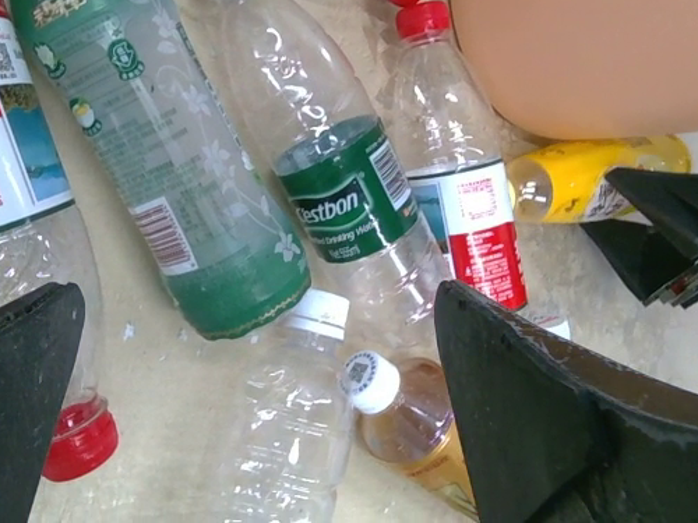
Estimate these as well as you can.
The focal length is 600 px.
Compared with the green tea bottle at [94, 13], is the yellow bottle at [563, 194] further right or left in the photo? -> right
Toward the green tea bottle at [94, 13] in the image: is the yellow bottle at [563, 194] moved up or down? -> up
Toward the yellow bottle at [563, 194]: does the green tea bottle at [94, 13] go closer to the camera or farther from the camera? -> farther
